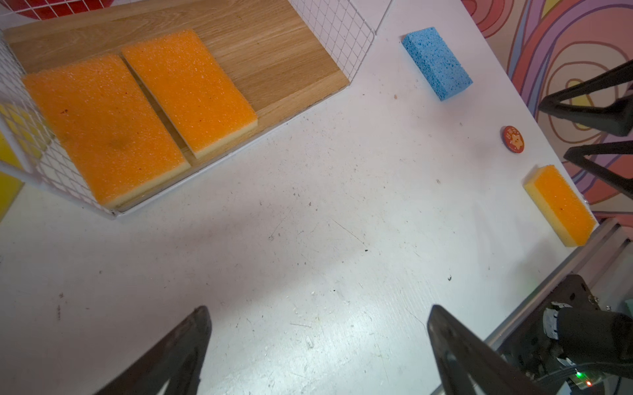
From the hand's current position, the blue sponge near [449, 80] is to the right.
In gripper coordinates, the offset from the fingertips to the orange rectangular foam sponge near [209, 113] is 0.10m left, 0.06m up and 0.16m forward.
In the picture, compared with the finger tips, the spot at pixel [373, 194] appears higher.
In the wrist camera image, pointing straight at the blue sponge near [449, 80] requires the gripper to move up.
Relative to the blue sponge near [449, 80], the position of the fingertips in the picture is lower.
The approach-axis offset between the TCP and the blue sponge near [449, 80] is 0.34m.
